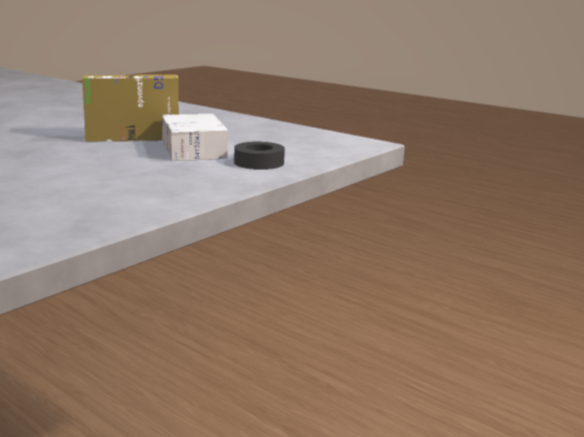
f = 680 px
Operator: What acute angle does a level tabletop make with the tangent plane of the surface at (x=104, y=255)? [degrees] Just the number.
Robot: 90
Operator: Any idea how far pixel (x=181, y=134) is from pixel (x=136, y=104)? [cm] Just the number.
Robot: 11.6
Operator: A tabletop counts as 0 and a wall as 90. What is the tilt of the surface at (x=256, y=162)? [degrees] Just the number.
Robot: 90
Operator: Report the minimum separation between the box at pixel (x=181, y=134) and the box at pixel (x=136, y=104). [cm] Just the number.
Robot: 0.5
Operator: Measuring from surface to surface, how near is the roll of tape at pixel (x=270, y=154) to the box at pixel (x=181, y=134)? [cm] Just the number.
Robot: 1.1
